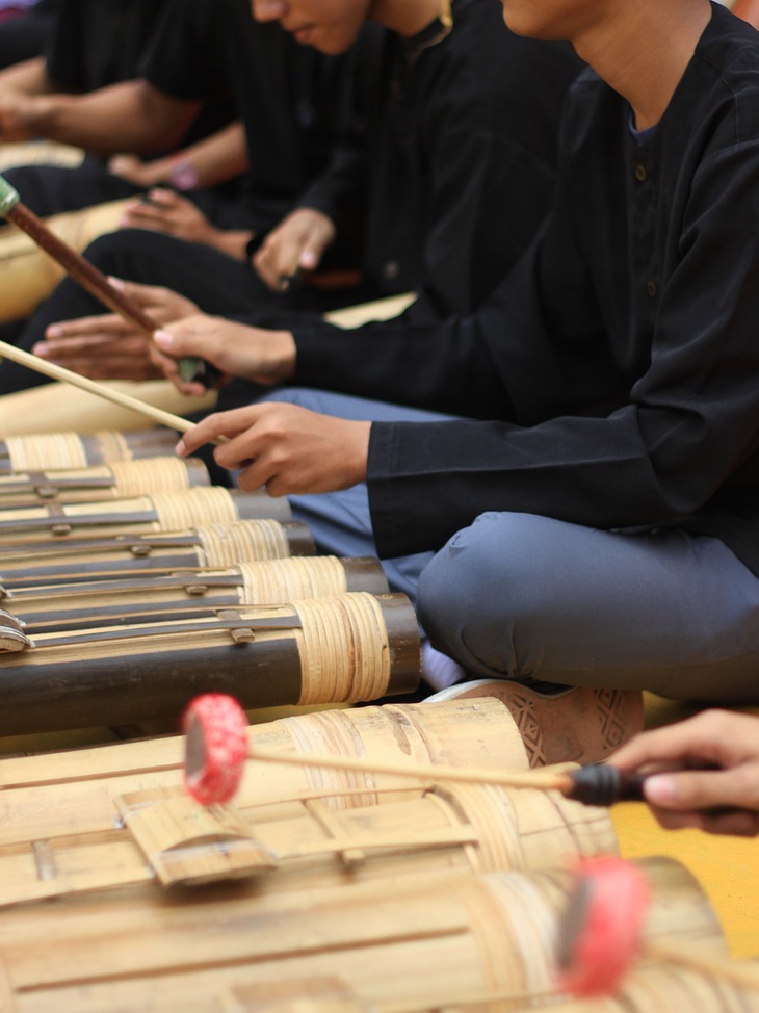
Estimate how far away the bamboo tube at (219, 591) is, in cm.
257.0
